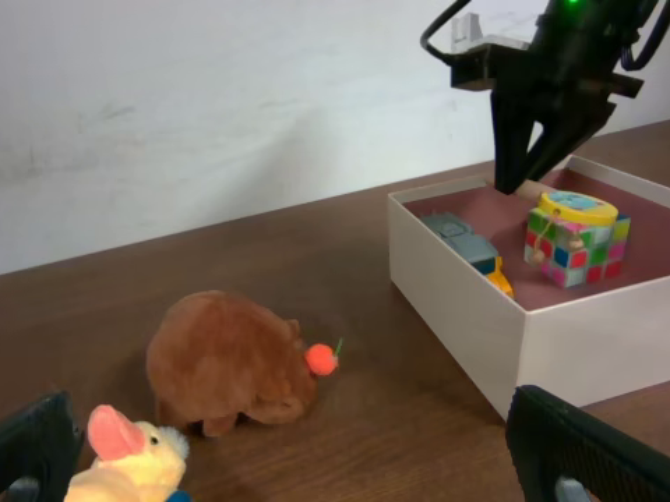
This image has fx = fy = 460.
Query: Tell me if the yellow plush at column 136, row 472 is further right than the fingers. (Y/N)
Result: N
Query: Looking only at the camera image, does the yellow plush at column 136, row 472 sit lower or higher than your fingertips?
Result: Lower
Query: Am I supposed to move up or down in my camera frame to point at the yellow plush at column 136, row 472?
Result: Down
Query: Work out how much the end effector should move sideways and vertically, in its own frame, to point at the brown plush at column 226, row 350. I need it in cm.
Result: Left: 4.4cm and down: 10.8cm
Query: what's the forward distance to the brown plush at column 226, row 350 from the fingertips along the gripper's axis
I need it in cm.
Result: 15.7cm
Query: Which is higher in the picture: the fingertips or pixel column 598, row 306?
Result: Pixel column 598, row 306
